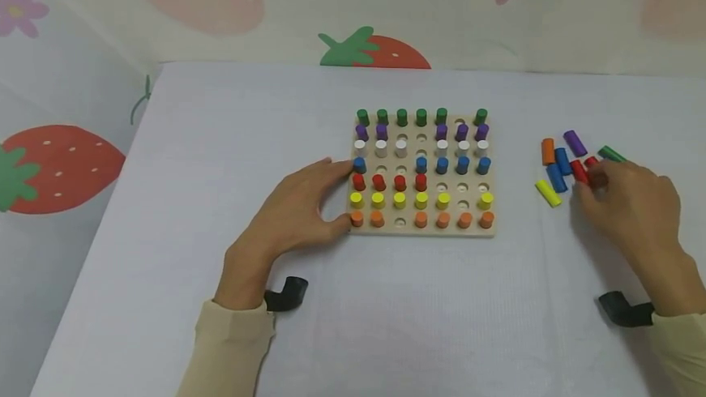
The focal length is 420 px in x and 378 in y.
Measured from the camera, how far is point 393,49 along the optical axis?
0.59 metres

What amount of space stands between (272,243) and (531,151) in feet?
1.17

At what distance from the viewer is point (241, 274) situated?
0.45 meters

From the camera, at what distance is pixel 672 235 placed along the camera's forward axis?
1.315ft

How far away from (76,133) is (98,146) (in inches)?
1.73

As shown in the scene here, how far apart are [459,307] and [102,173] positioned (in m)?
0.63

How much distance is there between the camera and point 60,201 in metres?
0.71

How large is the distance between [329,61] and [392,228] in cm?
30.8

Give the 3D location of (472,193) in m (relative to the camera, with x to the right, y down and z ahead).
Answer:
(0.154, -0.007, 0.525)

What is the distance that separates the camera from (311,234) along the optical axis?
469 millimetres

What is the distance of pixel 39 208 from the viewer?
0.69 meters

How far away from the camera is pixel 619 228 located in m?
0.41

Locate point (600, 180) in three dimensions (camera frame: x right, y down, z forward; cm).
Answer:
(30.4, -2.4, 48.6)

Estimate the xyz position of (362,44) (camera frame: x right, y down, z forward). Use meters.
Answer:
(0.013, -0.245, 0.583)

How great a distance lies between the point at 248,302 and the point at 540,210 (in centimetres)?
36.6

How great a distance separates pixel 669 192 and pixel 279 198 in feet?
1.43

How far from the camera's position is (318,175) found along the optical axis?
0.53 m

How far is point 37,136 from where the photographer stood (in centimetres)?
62.4
